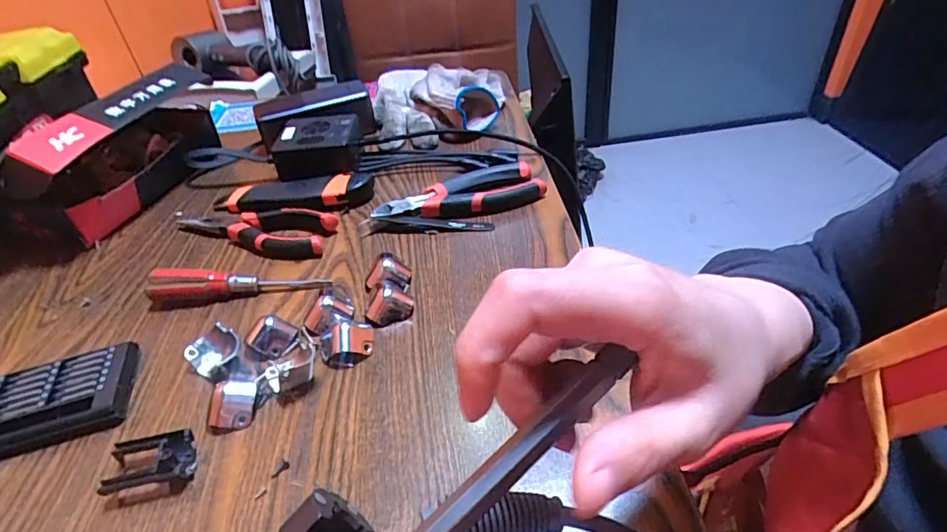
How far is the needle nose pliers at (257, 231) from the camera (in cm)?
47.3
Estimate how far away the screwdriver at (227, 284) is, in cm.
41.8
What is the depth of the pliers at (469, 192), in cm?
49.0
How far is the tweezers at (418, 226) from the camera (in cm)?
46.6
